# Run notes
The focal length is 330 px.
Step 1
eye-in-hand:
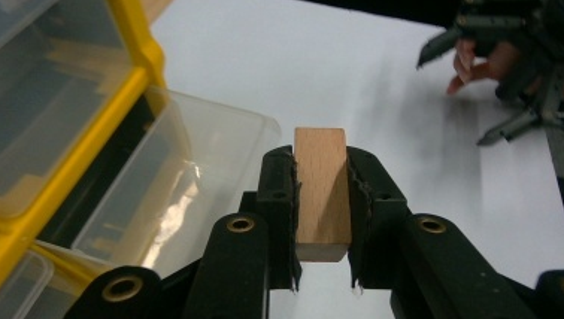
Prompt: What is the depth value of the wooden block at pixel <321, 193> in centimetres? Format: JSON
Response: {"value_cm": 9.0}

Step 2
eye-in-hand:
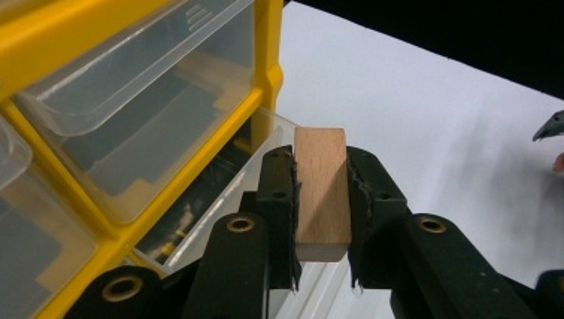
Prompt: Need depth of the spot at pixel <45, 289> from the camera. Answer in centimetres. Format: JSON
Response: {"value_cm": 12.2}

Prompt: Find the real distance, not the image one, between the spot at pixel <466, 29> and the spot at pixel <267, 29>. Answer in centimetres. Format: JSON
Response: {"value_cm": 40.9}

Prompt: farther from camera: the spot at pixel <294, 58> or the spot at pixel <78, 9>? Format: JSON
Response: {"value": "spot at pixel <294, 58>"}

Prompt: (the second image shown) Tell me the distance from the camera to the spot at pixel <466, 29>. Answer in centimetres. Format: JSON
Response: {"value_cm": 45.8}

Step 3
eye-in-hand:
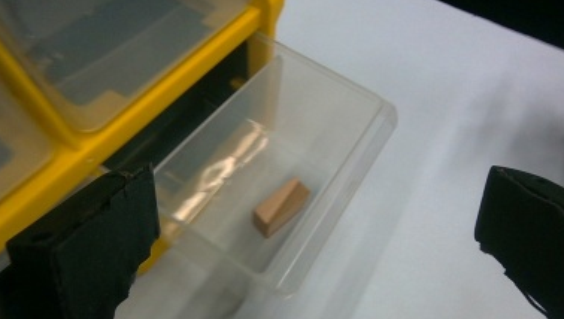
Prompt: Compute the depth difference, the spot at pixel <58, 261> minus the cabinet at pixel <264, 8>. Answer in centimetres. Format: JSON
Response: {"value_cm": -12.7}

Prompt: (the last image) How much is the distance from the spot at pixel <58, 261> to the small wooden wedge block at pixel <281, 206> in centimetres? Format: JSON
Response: {"value_cm": 15.2}

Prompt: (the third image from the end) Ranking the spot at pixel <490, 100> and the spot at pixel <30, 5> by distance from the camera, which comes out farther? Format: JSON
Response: {"value": "spot at pixel <490, 100>"}

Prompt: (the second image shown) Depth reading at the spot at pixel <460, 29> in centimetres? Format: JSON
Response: {"value_cm": 46.1}

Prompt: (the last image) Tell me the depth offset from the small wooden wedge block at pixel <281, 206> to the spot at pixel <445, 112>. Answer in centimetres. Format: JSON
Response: {"value_cm": 11.6}

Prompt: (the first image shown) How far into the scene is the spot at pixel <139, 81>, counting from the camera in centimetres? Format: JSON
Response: {"value_cm": 21.2}

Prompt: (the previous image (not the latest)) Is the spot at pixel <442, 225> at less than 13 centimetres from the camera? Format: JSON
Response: {"value": true}

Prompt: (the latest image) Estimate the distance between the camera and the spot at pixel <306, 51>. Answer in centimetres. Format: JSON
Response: {"value_cm": 34.9}

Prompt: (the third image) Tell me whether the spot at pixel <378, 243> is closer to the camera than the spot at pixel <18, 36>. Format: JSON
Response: {"value": false}

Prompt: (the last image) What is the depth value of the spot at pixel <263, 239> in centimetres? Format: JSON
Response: {"value_cm": 23.5}

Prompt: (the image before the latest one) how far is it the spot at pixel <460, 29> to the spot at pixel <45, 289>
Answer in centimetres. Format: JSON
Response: {"value_cm": 53.9}

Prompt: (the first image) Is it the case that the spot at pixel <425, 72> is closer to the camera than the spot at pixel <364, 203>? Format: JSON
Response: {"value": false}

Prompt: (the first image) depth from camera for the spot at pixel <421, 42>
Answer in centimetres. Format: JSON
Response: {"value_cm": 44.0}

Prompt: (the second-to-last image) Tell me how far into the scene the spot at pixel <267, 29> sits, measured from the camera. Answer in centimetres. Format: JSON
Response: {"value_cm": 17.4}

